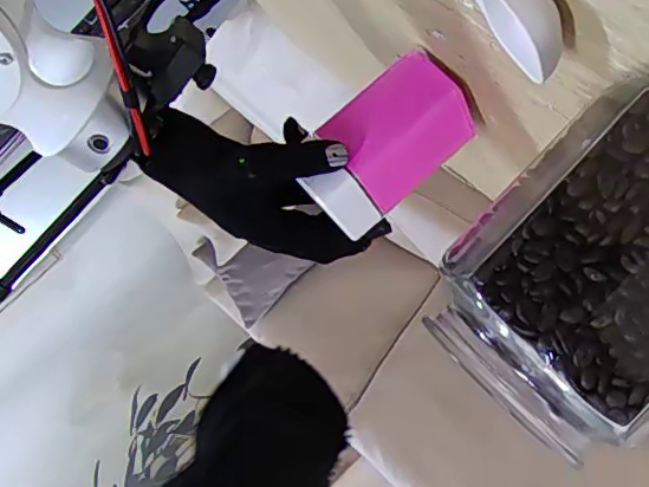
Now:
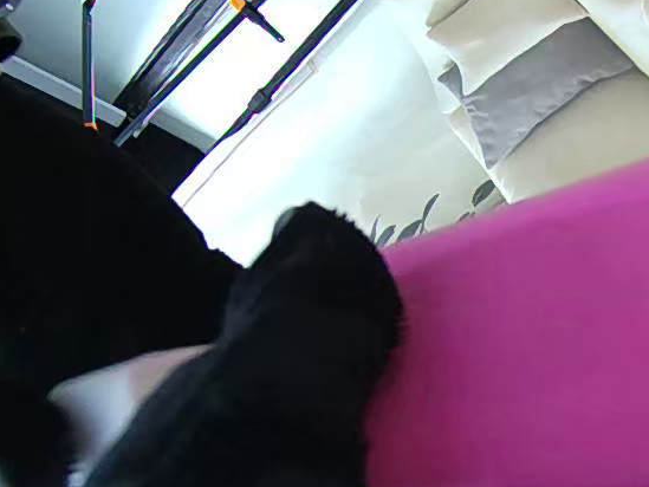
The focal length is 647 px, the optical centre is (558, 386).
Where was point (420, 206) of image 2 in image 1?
[182, 372]
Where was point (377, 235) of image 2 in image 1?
[139, 403]
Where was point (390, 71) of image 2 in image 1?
[141, 251]
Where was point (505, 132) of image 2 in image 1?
[260, 295]
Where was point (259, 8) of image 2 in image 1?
out of view
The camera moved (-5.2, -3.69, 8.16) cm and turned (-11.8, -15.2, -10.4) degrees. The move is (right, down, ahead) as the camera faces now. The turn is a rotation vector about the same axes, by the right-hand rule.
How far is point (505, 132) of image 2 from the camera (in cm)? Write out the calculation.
Match in image 1: (260, 295)
Lens distortion: small
Without the rotation = (260, 295) rotated by (11.8, 15.2, 10.4) degrees = (470, 129)
Parallax in x = 470 - 505 = -35 px
Pixels from centre = 470 - 558 = -88 px
Depth = (focal length * move right - pixels from centre * move ahead) / parallax = (647 * (-5.2) - (-88) * 8.16) / (-35) = (-3364.4 - (-718.08)) / (-35) = -2646.32 / (-35) = 75.6 cm
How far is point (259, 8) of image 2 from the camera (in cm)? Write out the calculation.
Match in image 1: out of view, so can't triangulate
Depth by eye ≈ 127.0 cm
